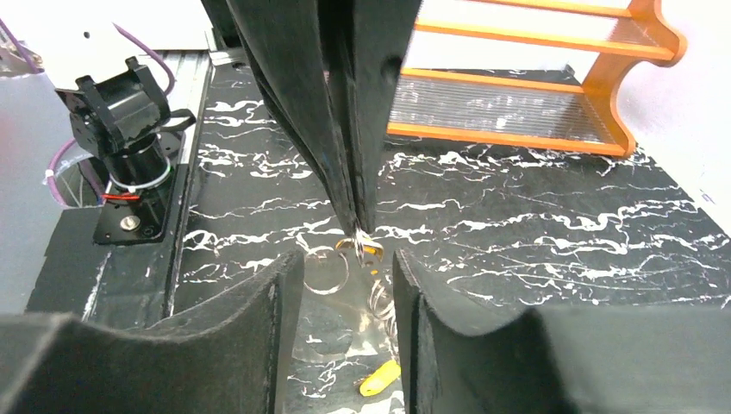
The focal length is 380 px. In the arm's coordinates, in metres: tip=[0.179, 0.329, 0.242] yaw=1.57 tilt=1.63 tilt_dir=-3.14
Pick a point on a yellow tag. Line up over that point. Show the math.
Yellow tag: at (387, 373)
Spot straight below the gripper: below the picture
Error right in the picture ≈ 0.051 m
Error up in the picture ≈ 0.034 m
Picture right, in the arm's axes = (cos(yaw), sin(yaw)) = (cos(1.57), sin(1.57)) = (0.001, 1.000)
Picture up, in the arm's axes = (-sin(yaw), cos(yaw)) = (-1.000, 0.001)
Move = error right · picture right + error up · picture up = 0.051 · (0.001, 1.000) + 0.034 · (-1.000, 0.001) = (-0.034, 0.051) m
New position = tip + move = (0.179, 0.329) + (-0.034, 0.051) = (0.145, 0.380) m
Length of the move = √((-0.034)² + 0.051²) = 0.061 m
Lined up already (within 0.02 m)? 0.061 ≥ 0.02, so no
